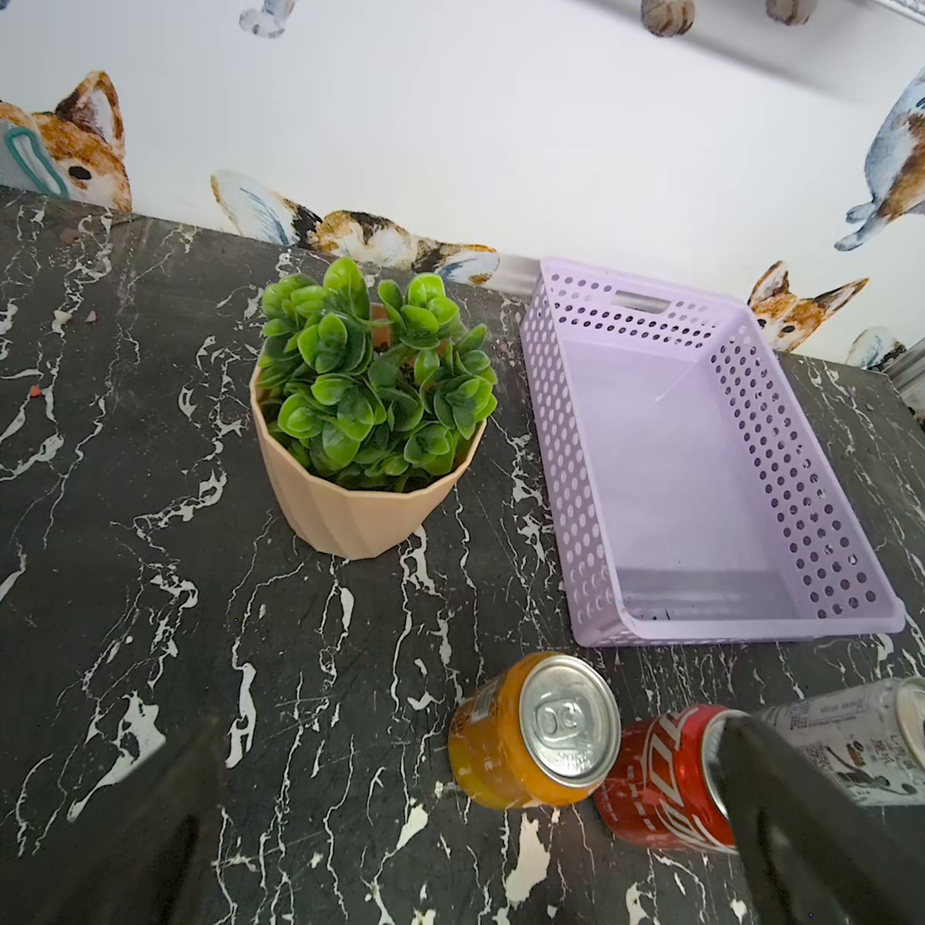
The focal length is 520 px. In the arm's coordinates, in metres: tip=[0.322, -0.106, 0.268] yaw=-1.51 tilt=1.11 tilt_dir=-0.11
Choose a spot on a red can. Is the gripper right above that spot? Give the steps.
Red can: at (656, 798)
Where the gripper would land: (336, 810)
Error right in the picture ≈ 0.162 m
Error up in the picture ≈ 0.003 m
Picture right, in the arm's axes = (cos(yaw), sin(yaw)) = (cos(-1.51), sin(-1.51)) = (0.061, -0.998)
Picture up, in the arm's axes = (-sin(yaw), cos(yaw)) = (0.998, 0.061)
Move = error right × picture right + error up × picture up = 0.162 × (0.061, -0.998) + 0.003 × (0.998, 0.061) = (0.013, -0.161) m
Target = tip + move = (0.322, -0.106) + (0.013, -0.161) = (0.335, -0.267) m
Distance to move = √(0.013² + (-0.161)²) = 0.162 m
Lined up (within 0.02 m)? 0.162 ≥ 0.02, so no
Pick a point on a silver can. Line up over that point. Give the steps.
Silver can: at (887, 734)
Where the gripper would land: (336, 810)
Error right in the picture ≈ 0.267 m
Error up in the picture ≈ 0.028 m
Picture right, in the arm's axes = (cos(yaw), sin(yaw)) = (cos(-1.51), sin(-1.51)) = (0.061, -0.998)
Picture up, in the arm's axes = (-sin(yaw), cos(yaw)) = (0.998, 0.061)
Move = error right × picture right + error up × picture up = 0.267 × (0.061, -0.998) + 0.028 × (0.998, 0.061) = (0.044, -0.265) m
Target = tip + move = (0.322, -0.106) + (0.044, -0.265) = (0.366, -0.371) m
Distance to move = √(0.044² + (-0.265)²) = 0.269 m
Lined up already (within 0.02 m)? 0.269 ≥ 0.02, so no
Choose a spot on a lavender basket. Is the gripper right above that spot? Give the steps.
Lavender basket: at (712, 544)
Where the gripper would land: (336, 810)
Error right in the picture ≈ 0.315 m
Error up in the picture ≈ 0.197 m
Picture right, in the arm's axes = (cos(yaw), sin(yaw)) = (cos(-1.51), sin(-1.51)) = (0.061, -0.998)
Picture up, in the arm's axes = (-sin(yaw), cos(yaw)) = (0.998, 0.061)
Move = error right × picture right + error up × picture up = 0.315 × (0.061, -0.998) + 0.197 × (0.998, 0.061) = (0.216, -0.302) m
Target = tip + move = (0.322, -0.106) + (0.216, -0.302) = (0.538, -0.408) m
Distance to move = √(0.216² + (-0.302)²) = 0.371 m
Lined up (within 0.02 m)? 0.371 ≥ 0.02, so no
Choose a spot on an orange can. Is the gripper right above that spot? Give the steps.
Orange can: at (537, 727)
Where the gripper would land: (336, 810)
Error right in the picture ≈ 0.079 m
Error up in the picture ≈ 0.027 m
Picture right, in the arm's axes = (cos(yaw), sin(yaw)) = (cos(-1.51), sin(-1.51)) = (0.061, -0.998)
Picture up, in the arm's axes = (-sin(yaw), cos(yaw)) = (0.998, 0.061)
Move = error right × picture right + error up × picture up = 0.079 × (0.061, -0.998) + 0.027 × (0.998, 0.061) = (0.032, -0.077) m
Target = tip + move = (0.322, -0.106) + (0.032, -0.077) = (0.354, -0.183) m
Distance to move = √(0.032² + (-0.077)²) = 0.083 m
Lined up (within 0.02 m)? 0.083 ≥ 0.02, so no
